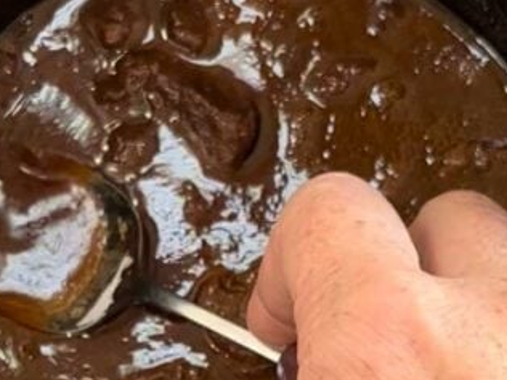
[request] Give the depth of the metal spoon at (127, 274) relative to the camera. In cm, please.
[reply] 41.7 cm
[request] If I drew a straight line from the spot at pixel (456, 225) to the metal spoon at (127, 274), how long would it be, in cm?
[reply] 7.0 cm
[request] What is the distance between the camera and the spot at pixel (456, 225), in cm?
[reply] 38.7 cm
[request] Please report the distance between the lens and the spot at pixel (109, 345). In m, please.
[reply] 0.421 m
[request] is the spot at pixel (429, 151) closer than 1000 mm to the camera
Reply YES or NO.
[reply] YES
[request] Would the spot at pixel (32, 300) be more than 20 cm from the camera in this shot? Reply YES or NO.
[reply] YES
